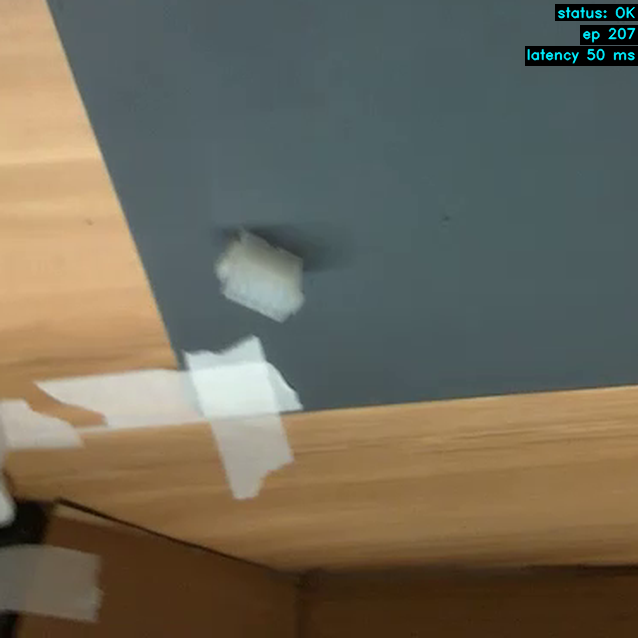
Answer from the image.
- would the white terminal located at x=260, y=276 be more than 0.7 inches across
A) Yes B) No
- A
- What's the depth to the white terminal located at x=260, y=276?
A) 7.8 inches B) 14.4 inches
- B
